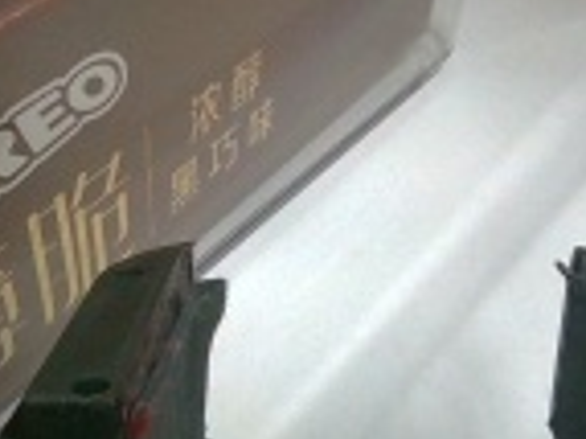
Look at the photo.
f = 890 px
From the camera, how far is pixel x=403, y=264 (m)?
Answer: ~0.15 m
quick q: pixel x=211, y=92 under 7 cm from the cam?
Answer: no
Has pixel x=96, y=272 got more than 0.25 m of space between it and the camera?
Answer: no
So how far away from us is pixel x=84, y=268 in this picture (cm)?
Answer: ~12 cm
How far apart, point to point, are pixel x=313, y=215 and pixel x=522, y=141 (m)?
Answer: ~0.05 m
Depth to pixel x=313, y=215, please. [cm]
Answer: ~16 cm
